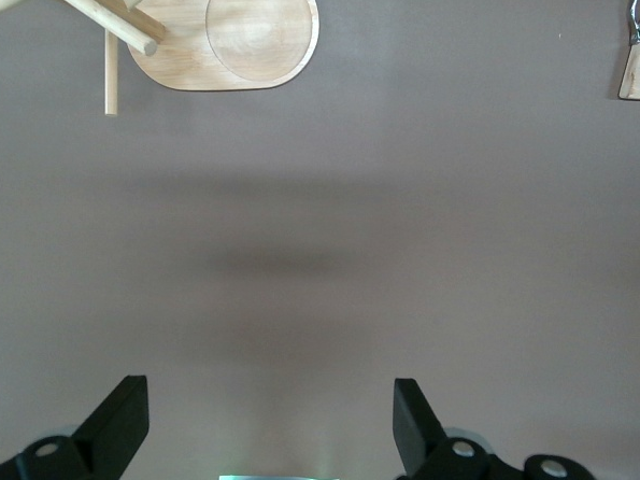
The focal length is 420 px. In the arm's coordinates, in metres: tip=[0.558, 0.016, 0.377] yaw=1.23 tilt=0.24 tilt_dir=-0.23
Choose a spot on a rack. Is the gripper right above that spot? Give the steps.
Rack: pixel (231, 17)
Where the gripper would land: (282, 179)
Gap right in the picture ≈ -0.051 m
Gap up in the picture ≈ 0.186 m
Picture right, in the arm's axes = (cos(yaw), sin(yaw)) = (cos(1.23), sin(1.23)) = (0.334, 0.942)
Picture up, in the arm's axes = (-sin(yaw), cos(yaw)) = (-0.942, 0.334)
Move = gap right * picture right + gap up * picture up = -0.051 * (0.334, 0.942) + 0.186 * (-0.942, 0.334) = (-0.192, 0.014) m
New position = tip + move = (0.558, 0.016) + (-0.192, 0.014) = (0.366, 0.030) m
Distance to move = sqrt((-0.192)^2 + 0.014^2) = 0.193 m
Lined up (within 0.02 m)? 0.193 >= 0.02, so no
